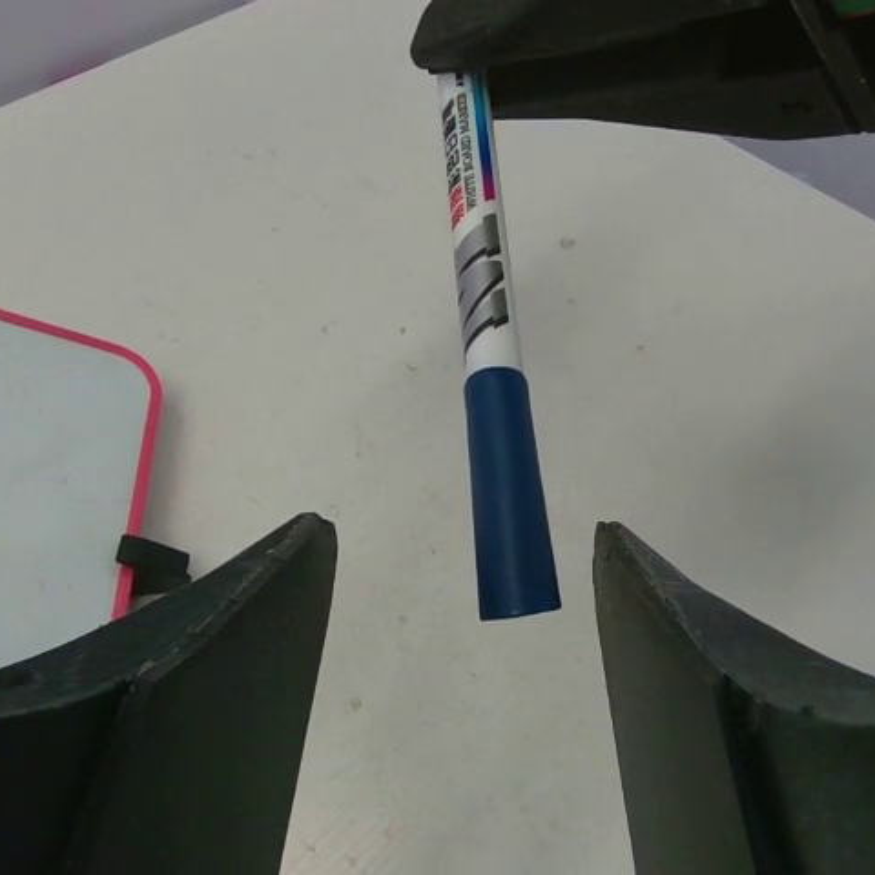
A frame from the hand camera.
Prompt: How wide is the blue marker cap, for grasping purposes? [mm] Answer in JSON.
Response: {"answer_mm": 11}

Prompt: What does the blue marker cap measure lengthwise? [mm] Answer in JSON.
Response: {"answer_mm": 41}

